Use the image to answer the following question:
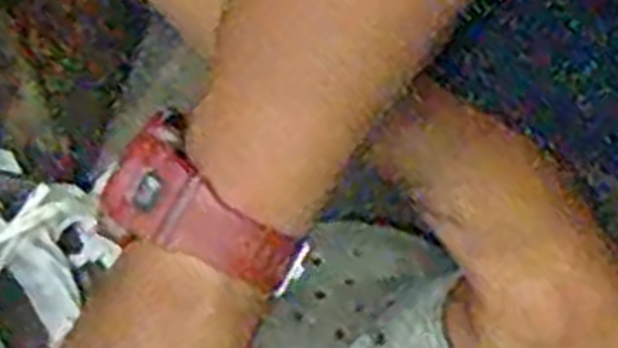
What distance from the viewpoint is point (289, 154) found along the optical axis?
38.0 cm

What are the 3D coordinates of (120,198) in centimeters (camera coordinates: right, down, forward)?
(-6.5, 0.8, 38.5)

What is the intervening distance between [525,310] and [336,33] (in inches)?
10.36

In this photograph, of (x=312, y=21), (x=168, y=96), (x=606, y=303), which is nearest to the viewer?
(x=312, y=21)

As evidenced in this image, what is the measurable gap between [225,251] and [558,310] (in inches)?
10.12

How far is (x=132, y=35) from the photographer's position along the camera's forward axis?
2.526 ft

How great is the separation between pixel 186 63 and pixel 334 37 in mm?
451

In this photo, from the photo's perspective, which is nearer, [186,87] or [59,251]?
[59,251]

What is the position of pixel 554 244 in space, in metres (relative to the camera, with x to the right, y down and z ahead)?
(0.124, 0.036, 0.556)

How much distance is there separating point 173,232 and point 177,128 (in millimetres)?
37

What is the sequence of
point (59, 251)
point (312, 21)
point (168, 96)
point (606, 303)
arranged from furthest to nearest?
point (168, 96)
point (59, 251)
point (606, 303)
point (312, 21)

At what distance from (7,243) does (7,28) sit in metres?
0.139

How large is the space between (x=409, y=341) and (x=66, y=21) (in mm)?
309

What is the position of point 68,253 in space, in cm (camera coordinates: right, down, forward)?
(-16.1, 5.3, 73.9)

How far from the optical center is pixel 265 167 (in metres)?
0.380

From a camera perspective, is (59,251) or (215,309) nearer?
(215,309)

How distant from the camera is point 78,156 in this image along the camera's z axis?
31.39 inches

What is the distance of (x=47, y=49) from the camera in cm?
73.9

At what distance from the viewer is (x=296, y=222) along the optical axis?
0.386 metres

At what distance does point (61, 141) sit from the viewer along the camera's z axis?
0.782m

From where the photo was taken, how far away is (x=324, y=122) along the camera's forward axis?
37.9 cm

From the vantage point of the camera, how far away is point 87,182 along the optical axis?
803 mm

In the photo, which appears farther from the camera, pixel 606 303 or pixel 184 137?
pixel 606 303
